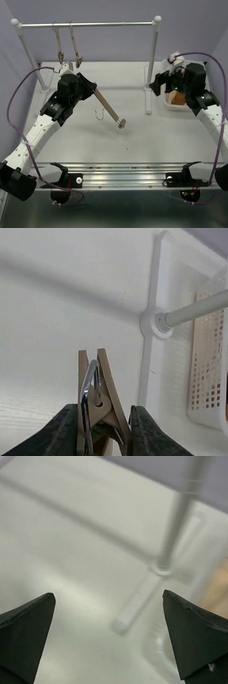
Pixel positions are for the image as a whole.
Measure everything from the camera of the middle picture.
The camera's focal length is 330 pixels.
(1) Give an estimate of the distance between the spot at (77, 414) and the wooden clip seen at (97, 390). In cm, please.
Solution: 1.6 centimeters
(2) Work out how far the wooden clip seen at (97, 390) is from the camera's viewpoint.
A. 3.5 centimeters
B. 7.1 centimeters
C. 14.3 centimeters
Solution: C
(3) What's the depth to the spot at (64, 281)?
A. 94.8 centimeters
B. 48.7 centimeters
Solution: B
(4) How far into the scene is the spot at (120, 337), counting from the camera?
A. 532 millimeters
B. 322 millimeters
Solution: A
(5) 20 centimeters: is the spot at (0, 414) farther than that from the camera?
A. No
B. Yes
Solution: B
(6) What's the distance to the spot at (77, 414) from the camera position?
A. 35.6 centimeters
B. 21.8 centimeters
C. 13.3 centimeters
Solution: C
